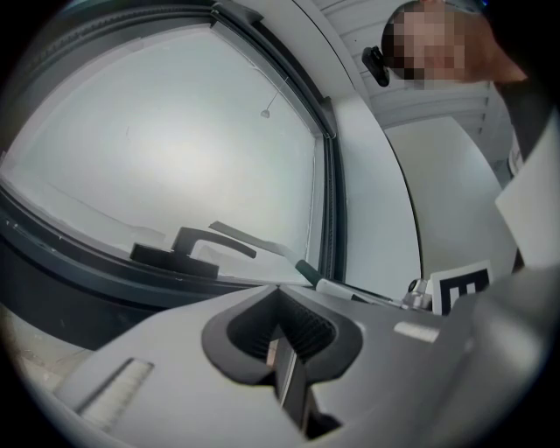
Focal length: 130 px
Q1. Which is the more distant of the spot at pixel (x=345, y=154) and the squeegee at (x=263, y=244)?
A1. the spot at pixel (x=345, y=154)

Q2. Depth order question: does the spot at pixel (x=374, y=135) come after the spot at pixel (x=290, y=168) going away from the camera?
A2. yes

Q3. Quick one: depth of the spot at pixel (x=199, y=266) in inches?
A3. 6.1 inches

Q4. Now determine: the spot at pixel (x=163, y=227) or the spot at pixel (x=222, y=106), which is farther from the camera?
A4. the spot at pixel (x=222, y=106)

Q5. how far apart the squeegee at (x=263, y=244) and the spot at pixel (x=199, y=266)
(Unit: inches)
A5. 4.7 inches

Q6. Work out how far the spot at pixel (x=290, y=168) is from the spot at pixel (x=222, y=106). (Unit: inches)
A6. 10.8 inches

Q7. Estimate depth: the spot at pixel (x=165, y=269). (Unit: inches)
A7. 4.8 inches

